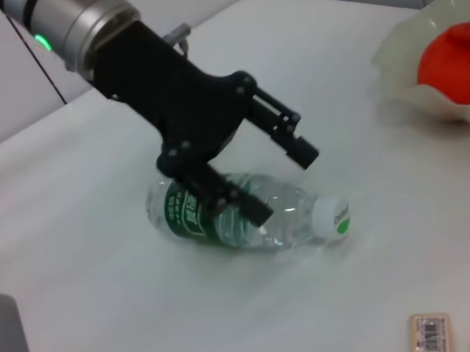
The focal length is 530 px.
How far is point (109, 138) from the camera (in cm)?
72.1
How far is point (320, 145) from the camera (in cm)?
51.6
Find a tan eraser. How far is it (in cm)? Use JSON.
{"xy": [430, 328], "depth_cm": 30.6}
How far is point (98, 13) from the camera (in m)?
0.322
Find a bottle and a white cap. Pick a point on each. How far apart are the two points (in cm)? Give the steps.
Bottle: pixel (303, 218), depth: about 38.7 cm
White cap: pixel (330, 210), depth: about 37.5 cm
Difference across the image: about 1.9 cm
Depth difference = 38.7 - 37.5 = 1.2 cm
Distance = sqrt(difference across the image^2 + depth difference^2) = sqrt(1.9^2 + 1.2^2) = 2.2 cm
